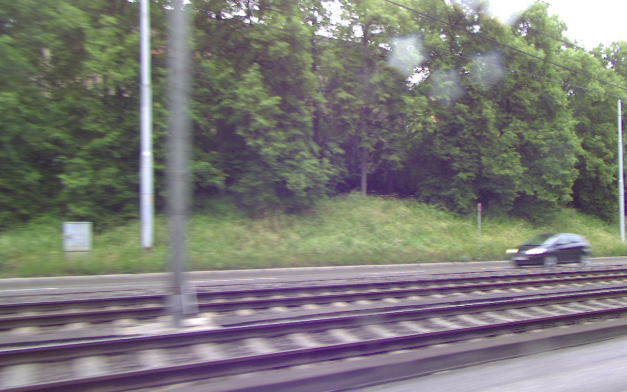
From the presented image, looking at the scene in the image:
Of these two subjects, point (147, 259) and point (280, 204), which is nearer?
point (147, 259)

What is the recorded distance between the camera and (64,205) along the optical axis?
63.4 feet

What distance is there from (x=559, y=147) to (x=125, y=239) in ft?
93.4

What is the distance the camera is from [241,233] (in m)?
21.2

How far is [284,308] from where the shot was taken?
880 centimetres

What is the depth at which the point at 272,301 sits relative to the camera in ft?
29.3

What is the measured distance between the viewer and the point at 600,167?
36.5 m

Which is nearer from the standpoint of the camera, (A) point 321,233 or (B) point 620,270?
(B) point 620,270

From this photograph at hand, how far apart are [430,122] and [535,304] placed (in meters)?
20.2

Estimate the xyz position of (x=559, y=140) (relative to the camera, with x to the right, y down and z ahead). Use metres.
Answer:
(17.05, -3.69, 32.50)

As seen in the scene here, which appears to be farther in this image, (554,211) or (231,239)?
(554,211)

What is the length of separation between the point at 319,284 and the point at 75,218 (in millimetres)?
12622

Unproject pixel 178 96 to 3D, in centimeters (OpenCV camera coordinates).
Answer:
(-194, -138, 707)

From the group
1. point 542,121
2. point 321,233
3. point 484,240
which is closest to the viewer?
point 321,233

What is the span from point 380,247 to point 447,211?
9350mm

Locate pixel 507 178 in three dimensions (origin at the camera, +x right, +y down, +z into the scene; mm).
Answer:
(12468, -1056, 30260)

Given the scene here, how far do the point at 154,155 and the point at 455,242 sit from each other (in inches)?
630

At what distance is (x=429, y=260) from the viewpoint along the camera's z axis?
2302cm

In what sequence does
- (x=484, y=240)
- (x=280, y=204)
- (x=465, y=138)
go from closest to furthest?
(x=280, y=204) → (x=484, y=240) → (x=465, y=138)

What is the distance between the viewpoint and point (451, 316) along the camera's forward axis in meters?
8.05

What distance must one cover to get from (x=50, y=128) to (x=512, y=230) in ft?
83.0

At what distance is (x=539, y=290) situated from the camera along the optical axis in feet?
35.7

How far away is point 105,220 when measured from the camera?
19.2 m
